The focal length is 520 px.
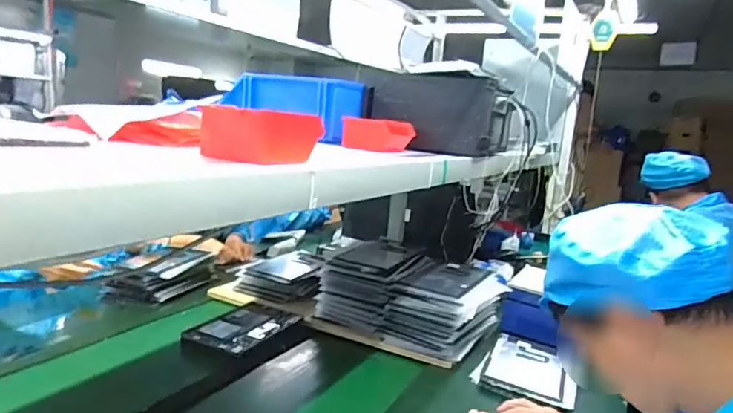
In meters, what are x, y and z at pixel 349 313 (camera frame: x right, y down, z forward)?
(-0.042, 0.265, 1.287)

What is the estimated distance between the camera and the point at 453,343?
1162 millimetres

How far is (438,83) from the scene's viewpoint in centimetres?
124.3

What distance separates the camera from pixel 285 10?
1819 millimetres

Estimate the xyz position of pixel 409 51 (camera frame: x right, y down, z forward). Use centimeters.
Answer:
(23.8, -85.0, 284.0)

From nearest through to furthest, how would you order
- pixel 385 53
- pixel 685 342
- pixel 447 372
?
pixel 685 342 < pixel 447 372 < pixel 385 53

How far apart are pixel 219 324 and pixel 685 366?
0.965 metres

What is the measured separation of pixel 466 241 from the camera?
5.371ft

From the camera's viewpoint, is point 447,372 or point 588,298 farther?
point 447,372

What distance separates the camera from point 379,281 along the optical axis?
4.166 feet

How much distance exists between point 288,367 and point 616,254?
790 millimetres

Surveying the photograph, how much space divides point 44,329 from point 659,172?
2169 mm

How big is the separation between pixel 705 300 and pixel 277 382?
2.717 ft

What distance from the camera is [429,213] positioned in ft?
5.657

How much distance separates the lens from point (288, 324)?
50.92 inches

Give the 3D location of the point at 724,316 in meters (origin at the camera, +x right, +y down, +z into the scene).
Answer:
(0.400, 0.122, 0.578)

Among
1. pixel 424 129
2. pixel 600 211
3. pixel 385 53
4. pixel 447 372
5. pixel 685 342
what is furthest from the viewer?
pixel 385 53

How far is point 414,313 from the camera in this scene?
121.1cm

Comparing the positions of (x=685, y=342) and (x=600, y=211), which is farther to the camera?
(x=600, y=211)

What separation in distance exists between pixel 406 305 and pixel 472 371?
0.678 ft

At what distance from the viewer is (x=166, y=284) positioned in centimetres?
140.3

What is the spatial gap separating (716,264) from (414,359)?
764 millimetres

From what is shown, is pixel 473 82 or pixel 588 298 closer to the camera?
pixel 588 298
